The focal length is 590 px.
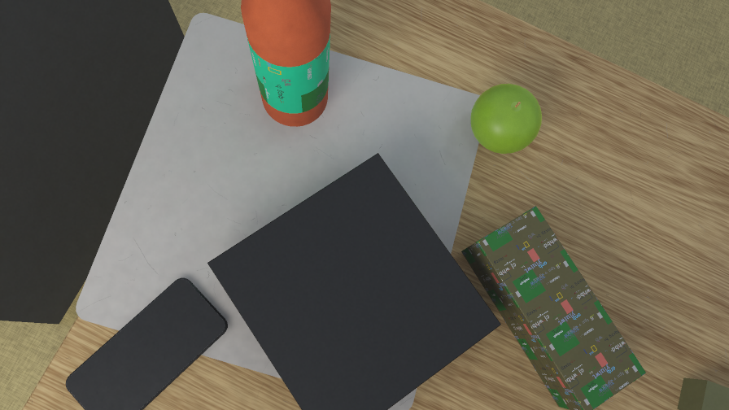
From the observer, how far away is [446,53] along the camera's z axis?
70.6 cm

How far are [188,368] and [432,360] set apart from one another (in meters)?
0.252

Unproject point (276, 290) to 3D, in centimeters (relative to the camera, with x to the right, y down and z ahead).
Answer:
(-8.3, 8.0, 55.2)

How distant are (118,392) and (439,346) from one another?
12.68 inches

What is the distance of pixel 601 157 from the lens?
69.0cm

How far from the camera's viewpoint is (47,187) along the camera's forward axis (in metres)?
1.078

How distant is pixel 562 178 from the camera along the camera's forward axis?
2.232 feet

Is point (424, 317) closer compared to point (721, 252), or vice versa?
point (424, 317)

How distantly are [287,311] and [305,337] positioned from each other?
29 mm

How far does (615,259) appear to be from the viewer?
663 mm

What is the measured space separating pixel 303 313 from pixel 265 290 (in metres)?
0.041

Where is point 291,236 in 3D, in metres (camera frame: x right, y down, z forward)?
(-0.070, 0.030, 0.565)

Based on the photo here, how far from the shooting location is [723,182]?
69.5 centimetres

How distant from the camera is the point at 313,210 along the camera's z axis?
1.878 ft

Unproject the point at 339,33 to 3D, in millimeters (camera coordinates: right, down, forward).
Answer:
(-30, -205, 701)

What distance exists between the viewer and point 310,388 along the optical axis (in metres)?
0.535

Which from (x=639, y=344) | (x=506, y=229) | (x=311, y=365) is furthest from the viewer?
(x=639, y=344)

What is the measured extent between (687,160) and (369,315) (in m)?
0.435

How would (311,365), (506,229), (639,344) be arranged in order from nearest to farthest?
(311,365), (506,229), (639,344)

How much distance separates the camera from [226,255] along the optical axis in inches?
21.90

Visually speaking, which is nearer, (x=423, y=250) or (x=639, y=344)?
(x=423, y=250)

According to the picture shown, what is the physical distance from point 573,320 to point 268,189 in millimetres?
346
